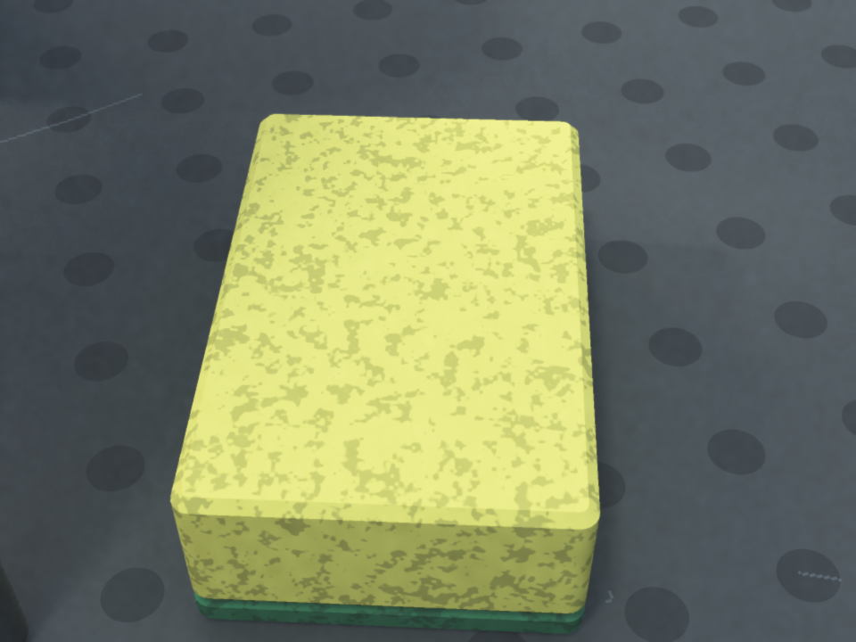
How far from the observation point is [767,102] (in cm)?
34.3

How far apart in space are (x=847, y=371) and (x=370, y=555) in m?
0.12

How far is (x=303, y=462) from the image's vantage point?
0.21 meters

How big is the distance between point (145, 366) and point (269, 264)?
0.05 m

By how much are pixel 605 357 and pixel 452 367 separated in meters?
0.06

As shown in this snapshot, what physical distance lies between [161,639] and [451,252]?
0.09 meters

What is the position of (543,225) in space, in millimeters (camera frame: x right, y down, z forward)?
(24, -20, 253)

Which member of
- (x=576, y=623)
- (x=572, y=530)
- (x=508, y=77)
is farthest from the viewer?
(x=508, y=77)

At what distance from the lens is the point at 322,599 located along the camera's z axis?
0.22 meters

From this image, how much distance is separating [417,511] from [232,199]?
136 mm

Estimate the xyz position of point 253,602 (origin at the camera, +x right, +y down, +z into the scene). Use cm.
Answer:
(-3.2, 5.1, 22.6)

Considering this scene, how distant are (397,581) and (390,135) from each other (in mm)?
104

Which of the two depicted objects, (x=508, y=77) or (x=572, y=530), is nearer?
(x=572, y=530)

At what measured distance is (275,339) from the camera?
0.757 ft

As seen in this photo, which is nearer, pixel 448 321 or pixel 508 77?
pixel 448 321

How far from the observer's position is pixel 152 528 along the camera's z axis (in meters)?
0.24

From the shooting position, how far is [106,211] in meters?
0.31

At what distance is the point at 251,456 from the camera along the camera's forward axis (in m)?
0.21

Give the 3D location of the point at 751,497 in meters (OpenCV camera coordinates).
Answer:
(0.065, 0.036, 0.249)

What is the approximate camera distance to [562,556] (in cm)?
20.9

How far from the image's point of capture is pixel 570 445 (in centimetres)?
21.3

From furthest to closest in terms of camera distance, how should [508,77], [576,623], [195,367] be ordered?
[508,77]
[195,367]
[576,623]
